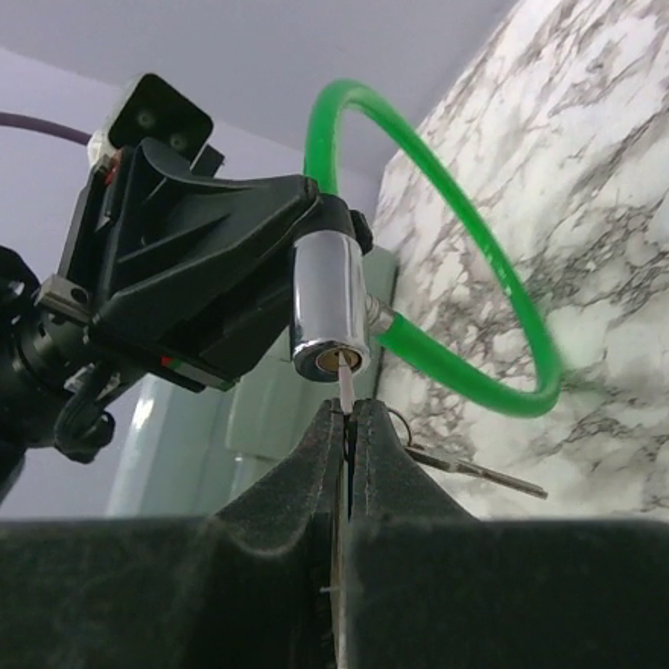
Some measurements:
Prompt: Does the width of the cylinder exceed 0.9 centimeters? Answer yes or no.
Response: yes

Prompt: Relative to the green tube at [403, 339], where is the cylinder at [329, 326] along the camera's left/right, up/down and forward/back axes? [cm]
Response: 2.1 centimeters to the left / 0.4 centimeters up / 4.7 centimeters back

